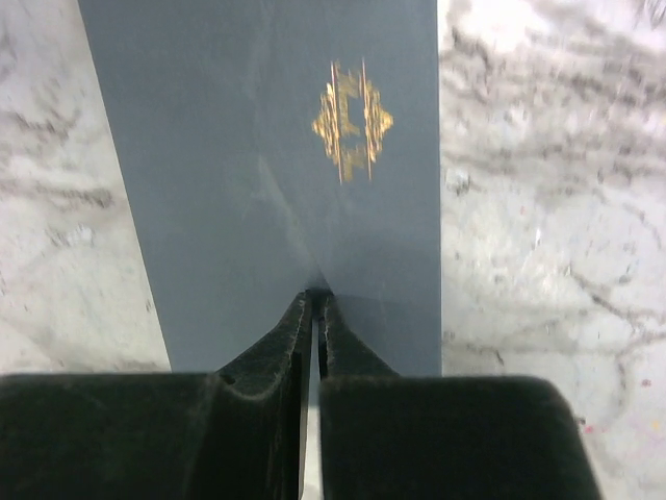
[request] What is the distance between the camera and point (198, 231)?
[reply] Close to 151 mm.
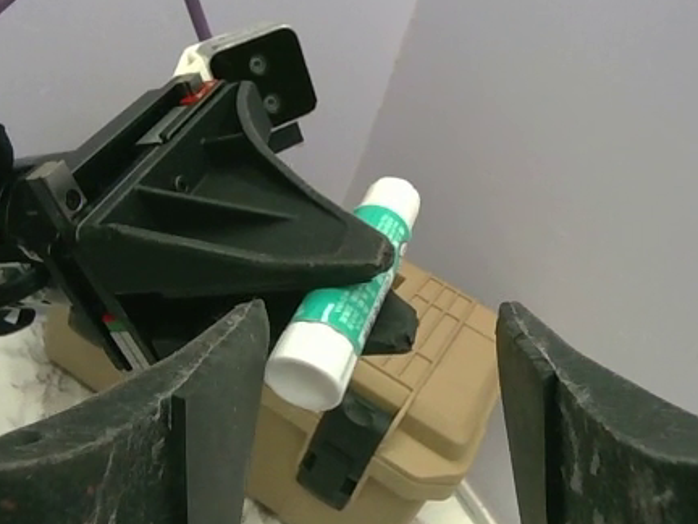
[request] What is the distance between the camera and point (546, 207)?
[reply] Close to 659 mm.
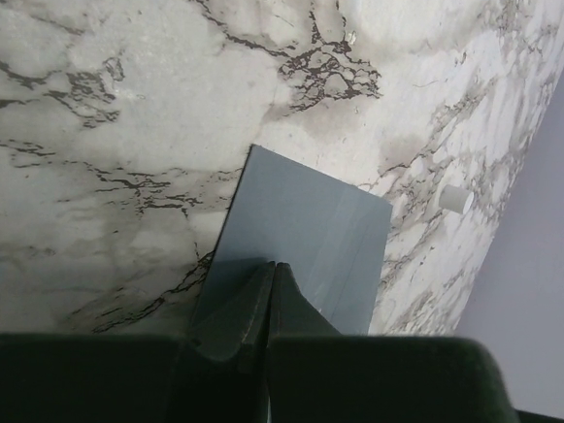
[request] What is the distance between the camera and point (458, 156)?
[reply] Close to 304 mm.
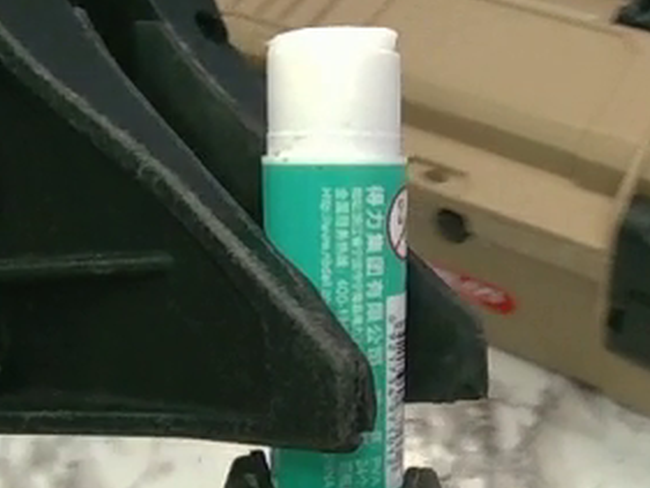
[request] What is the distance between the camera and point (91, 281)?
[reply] Close to 138 mm.
